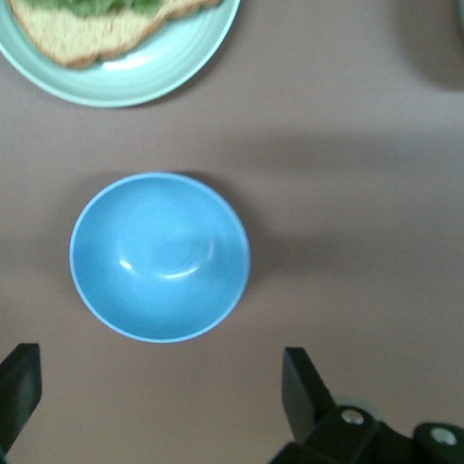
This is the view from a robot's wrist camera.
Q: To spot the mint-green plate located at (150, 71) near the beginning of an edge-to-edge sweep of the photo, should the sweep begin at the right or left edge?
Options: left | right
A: left
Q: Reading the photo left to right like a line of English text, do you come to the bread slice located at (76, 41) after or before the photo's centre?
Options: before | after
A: before
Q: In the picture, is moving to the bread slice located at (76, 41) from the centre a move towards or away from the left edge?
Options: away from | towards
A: towards
